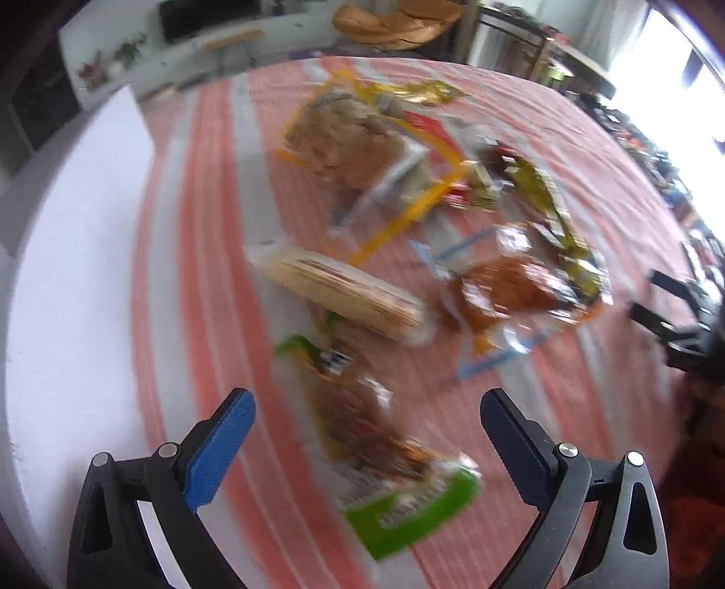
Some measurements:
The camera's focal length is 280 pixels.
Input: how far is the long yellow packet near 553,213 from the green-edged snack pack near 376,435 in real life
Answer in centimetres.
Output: Best guess: 22.3 centimetres.
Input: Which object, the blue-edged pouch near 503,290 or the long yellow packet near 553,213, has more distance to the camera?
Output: That's the long yellow packet.
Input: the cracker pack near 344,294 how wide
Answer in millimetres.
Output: Close to 25 millimetres.
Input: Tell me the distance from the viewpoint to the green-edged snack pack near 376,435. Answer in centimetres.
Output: Looks like 11.2 centimetres.
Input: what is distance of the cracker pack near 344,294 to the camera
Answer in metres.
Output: Around 0.134 metres.
